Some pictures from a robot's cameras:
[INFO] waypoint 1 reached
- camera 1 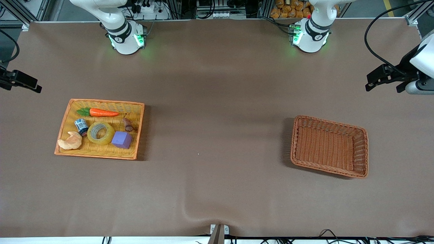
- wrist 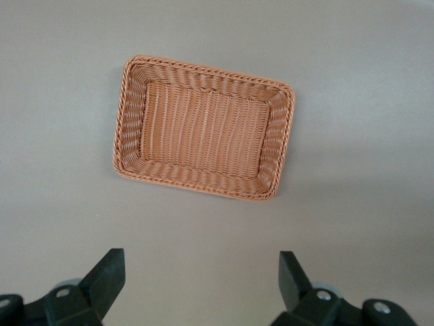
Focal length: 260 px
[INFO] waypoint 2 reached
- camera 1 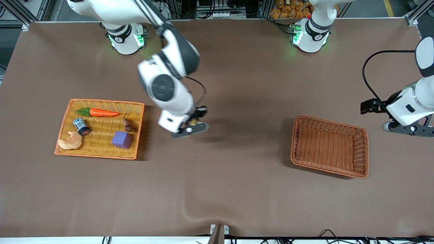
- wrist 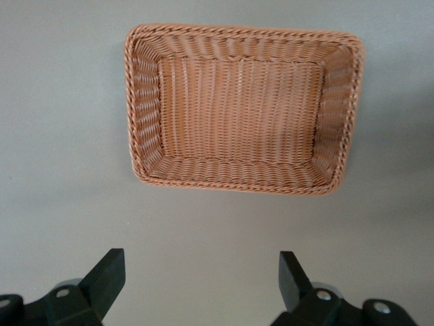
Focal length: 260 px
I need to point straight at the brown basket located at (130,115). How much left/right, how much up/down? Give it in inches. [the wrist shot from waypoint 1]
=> left by 6.9 inches, up by 5.2 inches
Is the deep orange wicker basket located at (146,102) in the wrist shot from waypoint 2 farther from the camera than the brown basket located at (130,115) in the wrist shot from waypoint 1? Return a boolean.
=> false
